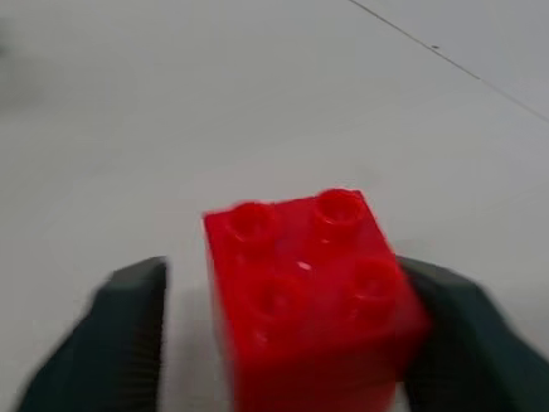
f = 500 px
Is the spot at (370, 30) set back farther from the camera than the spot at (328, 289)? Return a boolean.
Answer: True
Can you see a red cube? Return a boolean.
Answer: True
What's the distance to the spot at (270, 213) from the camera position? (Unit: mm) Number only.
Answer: 87
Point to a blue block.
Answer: Not in view.
